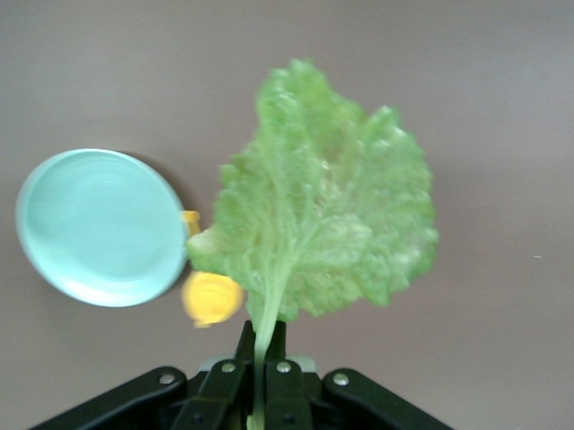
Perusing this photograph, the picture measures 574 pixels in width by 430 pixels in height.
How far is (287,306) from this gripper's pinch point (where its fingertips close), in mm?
35

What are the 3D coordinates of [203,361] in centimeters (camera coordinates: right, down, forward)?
(-12.3, 20.7, 49.2)

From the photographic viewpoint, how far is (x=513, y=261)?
0.45 meters

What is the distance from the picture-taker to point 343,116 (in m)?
0.20

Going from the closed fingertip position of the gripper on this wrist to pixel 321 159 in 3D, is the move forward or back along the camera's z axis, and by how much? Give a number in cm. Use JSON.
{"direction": "forward", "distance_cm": 2.1}

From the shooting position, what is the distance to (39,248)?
421 millimetres

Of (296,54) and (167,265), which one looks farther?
(167,265)

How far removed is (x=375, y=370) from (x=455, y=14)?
46.2 centimetres

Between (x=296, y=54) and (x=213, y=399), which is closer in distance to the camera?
(x=213, y=399)

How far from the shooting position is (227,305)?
0.30 m

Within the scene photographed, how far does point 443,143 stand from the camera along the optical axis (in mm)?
412

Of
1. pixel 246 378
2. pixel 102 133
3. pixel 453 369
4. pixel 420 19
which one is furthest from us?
pixel 453 369

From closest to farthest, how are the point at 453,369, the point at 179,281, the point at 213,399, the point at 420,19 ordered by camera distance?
1. the point at 213,399
2. the point at 420,19
3. the point at 179,281
4. the point at 453,369

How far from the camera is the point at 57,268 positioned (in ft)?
1.41

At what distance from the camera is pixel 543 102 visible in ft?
1.31

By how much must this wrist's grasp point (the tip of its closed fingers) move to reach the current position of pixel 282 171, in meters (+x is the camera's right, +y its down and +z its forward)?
(0.007, -0.083, 0.016)

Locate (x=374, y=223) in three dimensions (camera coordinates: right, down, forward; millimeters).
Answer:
(44, 4, 178)

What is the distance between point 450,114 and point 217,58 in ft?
0.90

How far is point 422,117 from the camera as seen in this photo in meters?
0.40

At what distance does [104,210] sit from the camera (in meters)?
0.43

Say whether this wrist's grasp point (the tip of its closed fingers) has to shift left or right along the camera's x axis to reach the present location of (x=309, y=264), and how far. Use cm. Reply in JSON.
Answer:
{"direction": "right", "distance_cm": 2.2}

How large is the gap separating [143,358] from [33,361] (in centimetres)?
15.8

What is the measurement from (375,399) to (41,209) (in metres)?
0.45

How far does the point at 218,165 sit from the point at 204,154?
2.0cm

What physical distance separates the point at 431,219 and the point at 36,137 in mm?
447

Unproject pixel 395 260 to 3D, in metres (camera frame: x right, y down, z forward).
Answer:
(0.055, 0.023, 0.179)
